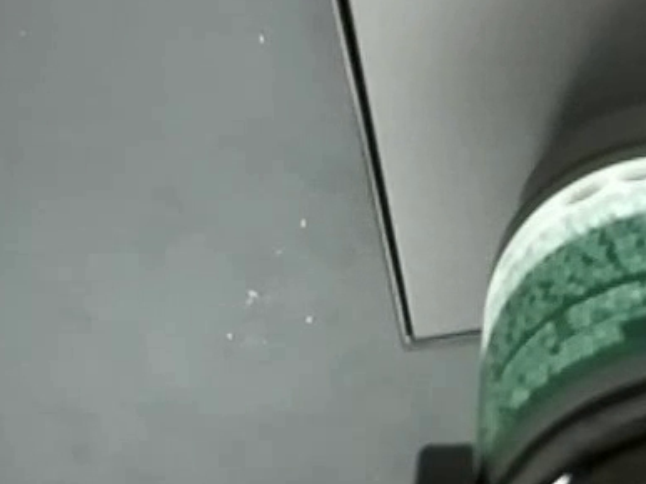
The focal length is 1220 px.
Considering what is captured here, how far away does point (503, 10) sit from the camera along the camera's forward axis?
267 millimetres

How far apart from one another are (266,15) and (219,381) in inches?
4.48

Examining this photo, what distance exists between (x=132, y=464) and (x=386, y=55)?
0.189 m

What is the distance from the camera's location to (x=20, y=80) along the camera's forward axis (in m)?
0.369

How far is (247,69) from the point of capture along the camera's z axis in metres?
0.359

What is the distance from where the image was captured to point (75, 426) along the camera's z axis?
403 mm

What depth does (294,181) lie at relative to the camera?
1.206 ft

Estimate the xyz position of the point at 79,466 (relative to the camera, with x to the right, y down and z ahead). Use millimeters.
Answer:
(-78, 74, 407)

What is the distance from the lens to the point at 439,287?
28.9cm

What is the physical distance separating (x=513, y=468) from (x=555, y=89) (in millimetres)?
151

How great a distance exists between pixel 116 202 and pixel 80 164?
1.4 cm

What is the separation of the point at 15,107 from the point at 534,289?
241 millimetres

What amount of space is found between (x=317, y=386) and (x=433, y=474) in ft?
0.780

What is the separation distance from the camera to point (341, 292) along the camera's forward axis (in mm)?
376

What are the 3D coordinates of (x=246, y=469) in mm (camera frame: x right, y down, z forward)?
(-25, 74, 400)

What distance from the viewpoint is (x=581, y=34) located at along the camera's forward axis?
10.49 inches

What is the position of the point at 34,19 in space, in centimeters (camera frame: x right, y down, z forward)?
(-7.8, -6.1, 36.3)

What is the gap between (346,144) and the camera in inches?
14.25
